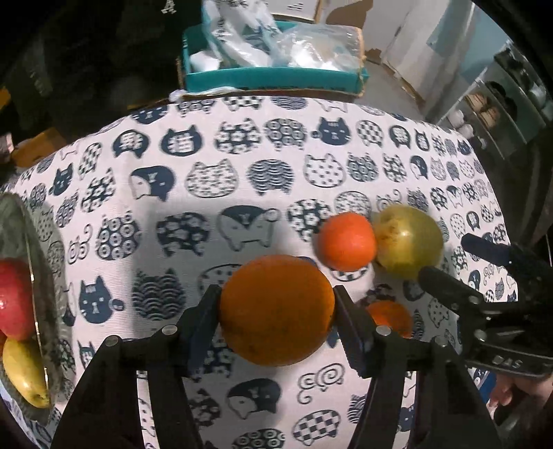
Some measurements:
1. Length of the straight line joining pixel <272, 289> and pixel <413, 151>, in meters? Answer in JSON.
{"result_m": 0.27}
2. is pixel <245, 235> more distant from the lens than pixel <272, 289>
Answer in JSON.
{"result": true}
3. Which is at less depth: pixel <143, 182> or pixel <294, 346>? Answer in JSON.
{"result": "pixel <294, 346>"}
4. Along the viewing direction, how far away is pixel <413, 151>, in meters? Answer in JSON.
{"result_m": 0.22}
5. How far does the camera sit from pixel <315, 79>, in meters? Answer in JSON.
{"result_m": 0.30}
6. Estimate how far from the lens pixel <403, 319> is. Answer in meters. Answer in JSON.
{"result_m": 0.13}
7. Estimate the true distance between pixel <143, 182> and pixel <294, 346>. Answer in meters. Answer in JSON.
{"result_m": 0.16}
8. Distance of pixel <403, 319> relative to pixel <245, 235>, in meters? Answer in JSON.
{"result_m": 0.14}
